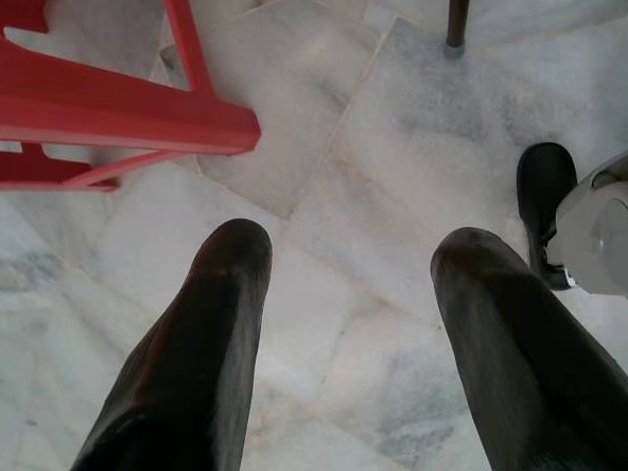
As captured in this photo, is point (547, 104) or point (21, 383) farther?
point (21, 383)

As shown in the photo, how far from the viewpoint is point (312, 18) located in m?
0.591

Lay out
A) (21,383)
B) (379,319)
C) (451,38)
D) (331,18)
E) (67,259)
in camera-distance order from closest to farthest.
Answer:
(451,38) → (331,18) → (379,319) → (67,259) → (21,383)

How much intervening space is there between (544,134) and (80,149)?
74.2 centimetres

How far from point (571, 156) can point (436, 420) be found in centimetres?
43.6

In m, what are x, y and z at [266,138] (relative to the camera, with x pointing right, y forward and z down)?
(-0.072, 0.647, -0.147)

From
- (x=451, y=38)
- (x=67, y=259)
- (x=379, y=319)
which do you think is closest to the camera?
(x=451, y=38)

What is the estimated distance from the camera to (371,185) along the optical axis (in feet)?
2.031

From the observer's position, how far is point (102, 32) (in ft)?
2.278

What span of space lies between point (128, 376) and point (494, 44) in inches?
23.68

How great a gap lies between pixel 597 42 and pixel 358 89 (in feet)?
0.985

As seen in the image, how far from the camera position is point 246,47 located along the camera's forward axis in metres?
0.625

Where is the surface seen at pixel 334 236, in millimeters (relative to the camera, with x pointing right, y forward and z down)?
(32, 651, 1)

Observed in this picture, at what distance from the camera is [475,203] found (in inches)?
23.03

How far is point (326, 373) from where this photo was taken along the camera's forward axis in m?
0.707

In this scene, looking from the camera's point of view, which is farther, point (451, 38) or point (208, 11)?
point (208, 11)

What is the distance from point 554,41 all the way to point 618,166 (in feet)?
1.110

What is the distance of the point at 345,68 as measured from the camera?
1.949ft

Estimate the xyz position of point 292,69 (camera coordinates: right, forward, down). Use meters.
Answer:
(-0.031, 0.614, -0.241)

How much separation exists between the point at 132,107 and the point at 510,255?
0.430 meters

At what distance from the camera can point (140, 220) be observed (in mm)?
752

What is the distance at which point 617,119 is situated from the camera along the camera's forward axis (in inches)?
20.38

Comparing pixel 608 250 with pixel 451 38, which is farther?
pixel 451 38
